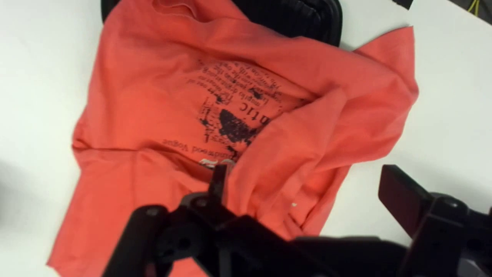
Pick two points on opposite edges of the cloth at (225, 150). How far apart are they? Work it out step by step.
Physical span ≈ 33.7 cm
Edges: (75, 127), (348, 169)
Span in pixels = √((348 - 75)² + (169 - 127)²) = 276 px
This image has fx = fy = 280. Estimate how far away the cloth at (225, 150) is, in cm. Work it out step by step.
Depth = focal length · physical span / span in pixels = 280 · 33.7 / 276 = 34.2 cm
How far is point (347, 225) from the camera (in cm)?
39.4
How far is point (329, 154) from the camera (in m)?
0.352
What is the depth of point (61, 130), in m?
0.335
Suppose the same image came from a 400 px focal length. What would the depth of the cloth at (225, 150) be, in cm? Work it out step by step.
Depth = focal length · physical span / span in pixels = 400 · 33.7 / 276 = 48.8 cm
